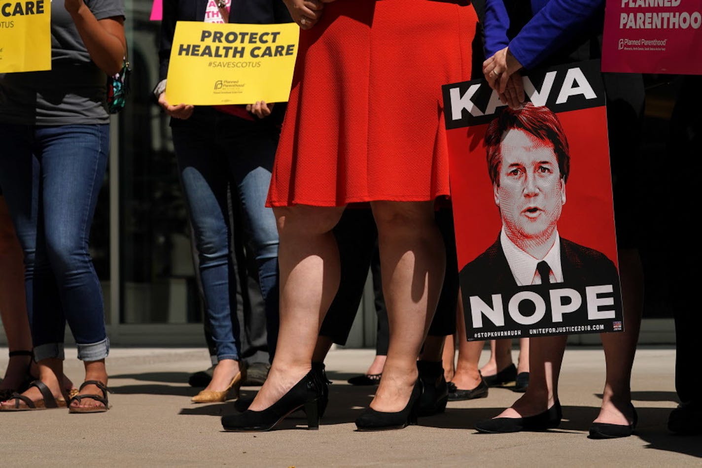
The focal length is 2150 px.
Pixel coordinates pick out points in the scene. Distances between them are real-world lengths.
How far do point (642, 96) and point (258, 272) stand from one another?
2912 millimetres

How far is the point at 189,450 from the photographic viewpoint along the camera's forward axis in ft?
18.0

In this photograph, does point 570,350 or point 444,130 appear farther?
point 570,350

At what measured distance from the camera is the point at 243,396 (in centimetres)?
800

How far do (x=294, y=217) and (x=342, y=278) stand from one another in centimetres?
109

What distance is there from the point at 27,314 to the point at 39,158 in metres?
0.67

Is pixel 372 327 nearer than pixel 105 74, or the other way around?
pixel 105 74

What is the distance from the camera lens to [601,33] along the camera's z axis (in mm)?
5859

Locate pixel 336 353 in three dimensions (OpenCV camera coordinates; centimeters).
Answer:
(-9, 75, 1359)

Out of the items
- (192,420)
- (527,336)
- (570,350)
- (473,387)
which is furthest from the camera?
(570,350)

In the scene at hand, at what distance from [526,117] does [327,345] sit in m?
1.67

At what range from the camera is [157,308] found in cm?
1562

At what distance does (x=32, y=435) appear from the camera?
620cm

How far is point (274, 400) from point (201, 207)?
2.05 meters

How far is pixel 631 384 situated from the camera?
879 centimetres

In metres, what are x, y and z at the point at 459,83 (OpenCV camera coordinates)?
(0.30, -0.42, 5.95)

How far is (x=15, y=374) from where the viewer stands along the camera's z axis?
800cm

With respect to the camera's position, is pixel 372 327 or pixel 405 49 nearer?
pixel 405 49

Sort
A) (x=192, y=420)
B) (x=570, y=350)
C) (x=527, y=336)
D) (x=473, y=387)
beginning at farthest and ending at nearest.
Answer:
(x=570, y=350) → (x=473, y=387) → (x=192, y=420) → (x=527, y=336)

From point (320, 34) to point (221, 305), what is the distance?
2220mm

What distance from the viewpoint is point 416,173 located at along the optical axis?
609 centimetres

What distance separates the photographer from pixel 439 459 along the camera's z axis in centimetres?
506

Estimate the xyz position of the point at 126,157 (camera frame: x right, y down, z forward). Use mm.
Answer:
(-1637, -556, 15719)
